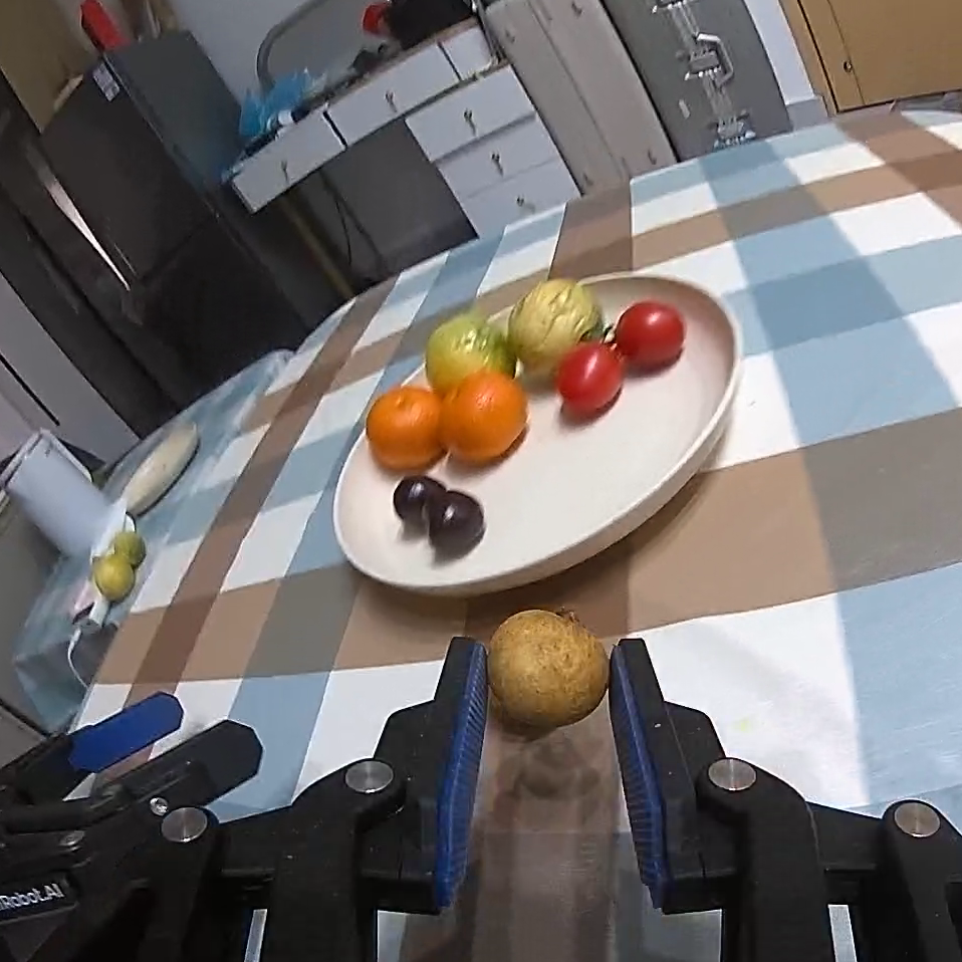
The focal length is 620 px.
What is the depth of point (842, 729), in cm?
14.4
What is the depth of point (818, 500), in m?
0.197
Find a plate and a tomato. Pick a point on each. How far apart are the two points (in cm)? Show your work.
Plate: pixel (574, 488), depth ≈ 25.2 cm
Tomato: pixel (647, 338), depth ≈ 27.1 cm
Gap in the image plane ≈ 7.7 cm
Depth gap = 27.1 - 25.2 = 1.9 cm
Total distance = √(gap in the image plane² + depth gap²) = √(7.7² + 1.9²) = 7.9 cm
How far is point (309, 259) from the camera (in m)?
2.174
